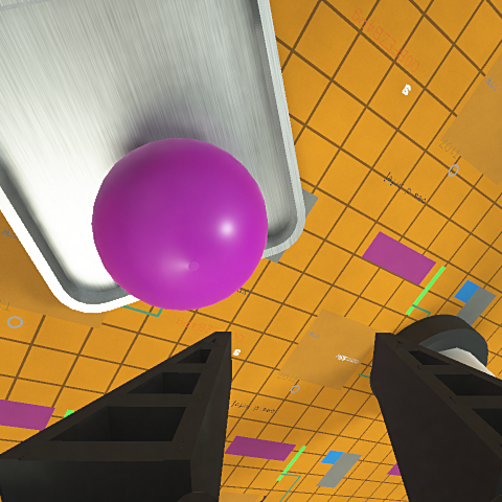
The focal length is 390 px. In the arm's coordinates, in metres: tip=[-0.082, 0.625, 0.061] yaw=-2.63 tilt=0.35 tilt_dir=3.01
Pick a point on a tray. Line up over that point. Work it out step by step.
Tray: pixel (99, 104)
Going straight down, the gripper lands at: (255, 263)
Error right in the picture ≈ -0.050 m
Error up in the picture ≈ 0.051 m
Picture right, in the arm's axes = (cos(yaw), sin(yaw)) = (cos(-2.63), sin(-2.63)) = (-0.872, -0.490)
Picture up, in the arm's axes = (-sin(yaw), cos(yaw)) = (0.490, -0.872)
Move = error right × picture right + error up × picture up = -0.050 × (-0.872, -0.490) + 0.051 × (0.490, -0.872) = (0.069, -0.020) m
New position = tip + move = (-0.082, 0.625) + (0.069, -0.020) = (-0.013, 0.605) m
Distance to move = √(0.069² + (-0.020)²) = 0.072 m
Lined up to begin with (within 0.02 m)? 0.072 ≥ 0.02, so no
